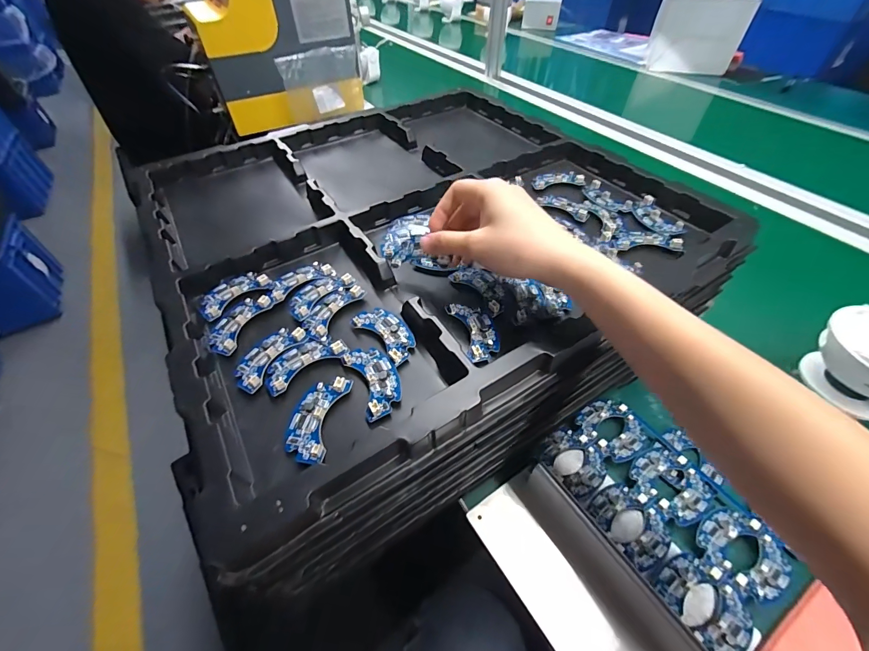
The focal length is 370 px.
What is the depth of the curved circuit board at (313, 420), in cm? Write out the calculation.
Edges: (337, 376), (303, 464)
True span: about 6.6 cm
Span in pixels = sqrt((337 - 303)^2 + (464 - 376)^2) = 94 px
Depth = focal length * true span / span in pixels = 370 * 6.6 / 94 = 26.0 cm
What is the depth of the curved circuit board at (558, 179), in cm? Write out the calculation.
Edges: (531, 183), (585, 177)
True span: about 6.9 cm
Span in pixels = sqrt((585 - 531)^2 + (183 - 177)^2) = 54 px
Depth = focal length * true span / span in pixels = 370 * 6.9 / 54 = 47.3 cm
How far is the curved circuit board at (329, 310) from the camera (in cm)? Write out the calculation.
Edges: (358, 285), (308, 336)
True span: about 6.3 cm
Span in pixels = sqrt((358 - 308)^2 + (336 - 285)^2) = 71 px
Depth = focal length * true span / span in pixels = 370 * 6.3 / 71 = 32.8 cm
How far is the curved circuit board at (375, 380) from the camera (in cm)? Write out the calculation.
Edges: (356, 349), (385, 416)
True span: about 5.6 cm
Span in pixels = sqrt((385 - 356)^2 + (416 - 349)^2) = 73 px
Depth = focal length * true span / span in pixels = 370 * 5.6 / 73 = 28.4 cm
